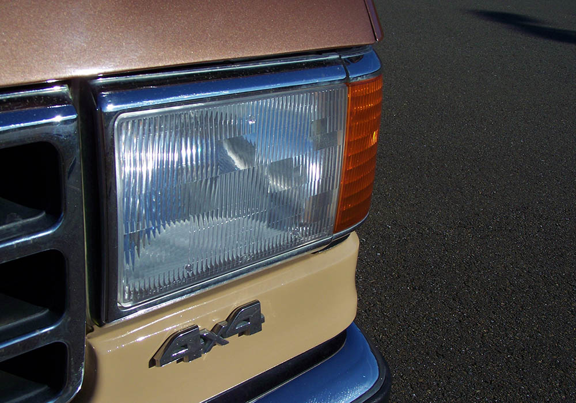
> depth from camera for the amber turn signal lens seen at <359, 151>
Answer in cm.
102 centimeters
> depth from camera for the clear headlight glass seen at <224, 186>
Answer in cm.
89 centimeters
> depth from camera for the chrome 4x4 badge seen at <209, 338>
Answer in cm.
94 centimeters
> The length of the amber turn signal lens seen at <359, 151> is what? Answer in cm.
16 centimeters
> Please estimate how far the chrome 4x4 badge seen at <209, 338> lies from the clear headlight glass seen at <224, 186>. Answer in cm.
16 centimeters
